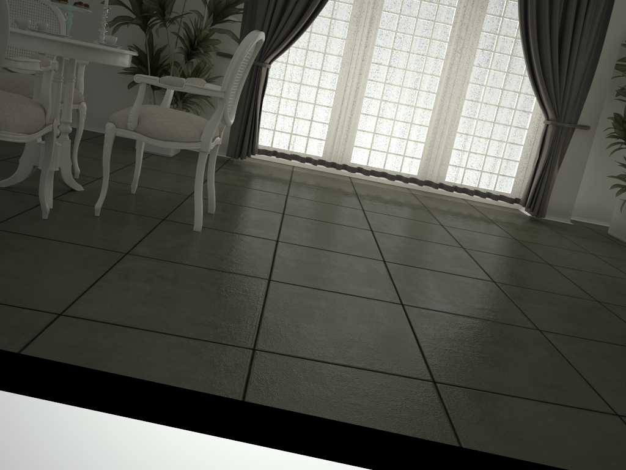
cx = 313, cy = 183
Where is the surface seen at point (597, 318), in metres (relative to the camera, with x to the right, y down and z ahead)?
(1.41, 0.67, 2.67)

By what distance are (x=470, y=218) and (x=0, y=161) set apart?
3566mm

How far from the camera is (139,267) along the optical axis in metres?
2.17

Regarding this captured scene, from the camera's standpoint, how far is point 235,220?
3133 millimetres

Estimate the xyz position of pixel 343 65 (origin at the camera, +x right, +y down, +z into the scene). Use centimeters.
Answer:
(29, -112, 510)

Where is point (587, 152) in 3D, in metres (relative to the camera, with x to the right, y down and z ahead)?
(2.68, -0.31, 5.28)

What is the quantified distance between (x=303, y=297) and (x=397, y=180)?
354 cm

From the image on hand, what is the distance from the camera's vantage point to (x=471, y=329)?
222 cm

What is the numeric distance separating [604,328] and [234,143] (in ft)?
11.2

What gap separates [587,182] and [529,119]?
1095 mm

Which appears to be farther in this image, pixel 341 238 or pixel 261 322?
pixel 341 238

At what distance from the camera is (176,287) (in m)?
2.05

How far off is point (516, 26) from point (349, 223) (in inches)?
108

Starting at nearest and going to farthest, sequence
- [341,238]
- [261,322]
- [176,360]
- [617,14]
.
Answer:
[176,360], [261,322], [341,238], [617,14]

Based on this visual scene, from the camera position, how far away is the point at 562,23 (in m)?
4.93

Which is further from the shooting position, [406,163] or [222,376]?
[406,163]

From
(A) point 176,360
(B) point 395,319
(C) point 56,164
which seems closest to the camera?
(A) point 176,360

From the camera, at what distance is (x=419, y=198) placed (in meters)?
5.10

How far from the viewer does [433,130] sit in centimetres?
513

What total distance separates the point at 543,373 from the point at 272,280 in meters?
1.11

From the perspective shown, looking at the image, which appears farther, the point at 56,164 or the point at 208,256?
the point at 56,164

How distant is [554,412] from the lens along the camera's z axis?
1.69 meters

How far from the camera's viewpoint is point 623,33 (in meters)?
5.07
